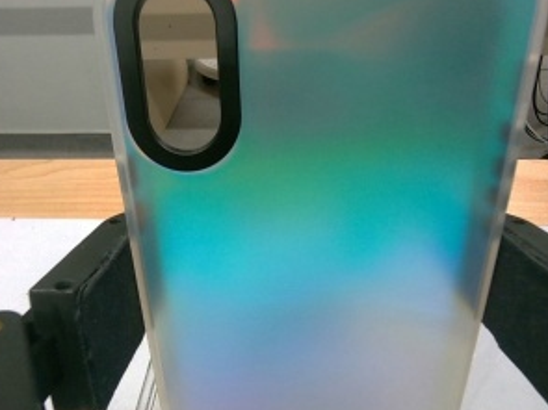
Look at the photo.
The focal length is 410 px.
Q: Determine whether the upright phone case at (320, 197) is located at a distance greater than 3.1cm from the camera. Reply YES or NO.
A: YES
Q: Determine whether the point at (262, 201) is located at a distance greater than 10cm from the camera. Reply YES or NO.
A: NO
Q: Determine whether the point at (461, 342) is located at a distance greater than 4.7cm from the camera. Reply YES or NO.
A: YES
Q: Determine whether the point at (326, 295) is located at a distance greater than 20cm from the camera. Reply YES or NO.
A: NO
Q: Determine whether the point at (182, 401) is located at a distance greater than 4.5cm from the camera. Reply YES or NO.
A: YES
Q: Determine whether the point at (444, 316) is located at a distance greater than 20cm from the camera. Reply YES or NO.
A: NO
